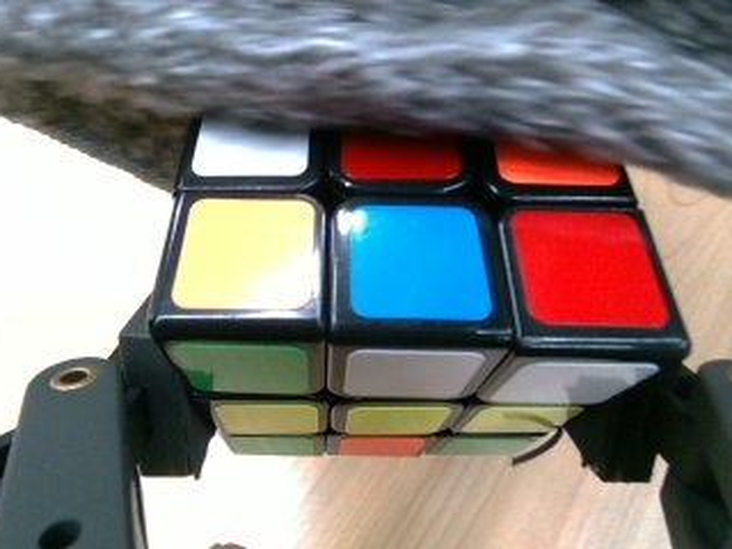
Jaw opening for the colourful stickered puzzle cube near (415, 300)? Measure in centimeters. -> Approximately 6.7 centimeters
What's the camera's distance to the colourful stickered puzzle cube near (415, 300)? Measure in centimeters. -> Approximately 6.3 centimeters
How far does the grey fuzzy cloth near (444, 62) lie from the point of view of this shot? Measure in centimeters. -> Approximately 7.5 centimeters
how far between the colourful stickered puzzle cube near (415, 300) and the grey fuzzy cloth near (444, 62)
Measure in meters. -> Approximately 0.038 meters
